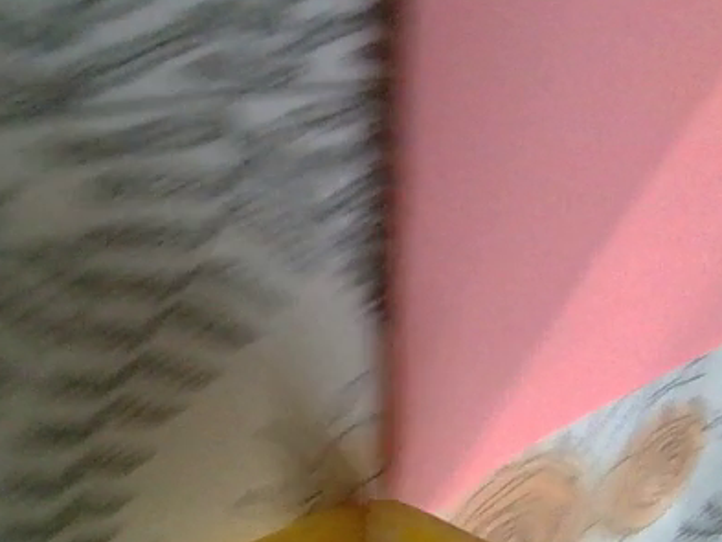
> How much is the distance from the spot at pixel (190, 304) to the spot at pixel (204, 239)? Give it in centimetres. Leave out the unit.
0.6
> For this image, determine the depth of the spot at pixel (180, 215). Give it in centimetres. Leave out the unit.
6.4
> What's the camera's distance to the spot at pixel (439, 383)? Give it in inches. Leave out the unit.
3.6
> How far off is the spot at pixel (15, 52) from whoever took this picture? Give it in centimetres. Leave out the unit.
5.2
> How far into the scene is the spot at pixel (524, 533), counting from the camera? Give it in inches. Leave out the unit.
4.6
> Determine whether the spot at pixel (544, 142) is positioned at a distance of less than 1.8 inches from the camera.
no
